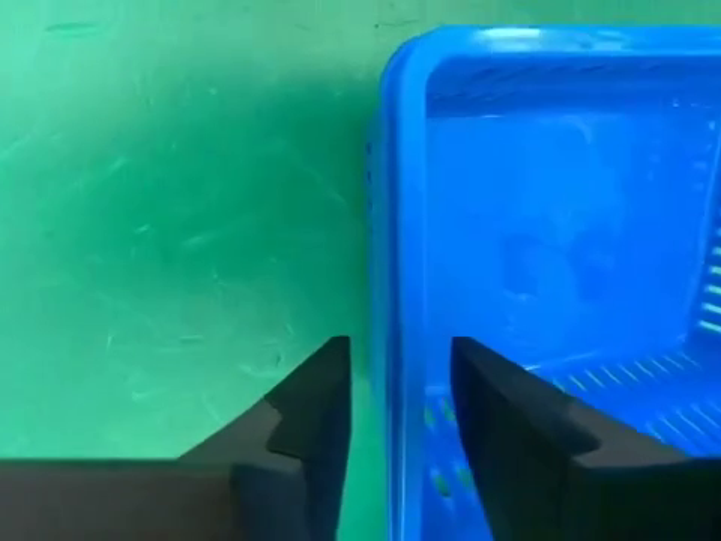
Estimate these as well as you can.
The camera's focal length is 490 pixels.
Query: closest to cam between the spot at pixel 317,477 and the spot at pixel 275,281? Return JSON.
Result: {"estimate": "spot at pixel 317,477"}
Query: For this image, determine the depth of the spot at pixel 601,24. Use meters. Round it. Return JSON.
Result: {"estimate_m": 0.15}
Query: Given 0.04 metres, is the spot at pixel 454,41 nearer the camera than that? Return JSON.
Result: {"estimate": false}
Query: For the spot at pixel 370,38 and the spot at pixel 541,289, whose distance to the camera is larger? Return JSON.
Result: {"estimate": "spot at pixel 541,289"}
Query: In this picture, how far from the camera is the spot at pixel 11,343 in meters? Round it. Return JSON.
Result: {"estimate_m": 0.13}
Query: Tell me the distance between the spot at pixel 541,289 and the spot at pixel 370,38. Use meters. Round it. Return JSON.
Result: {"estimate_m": 0.10}
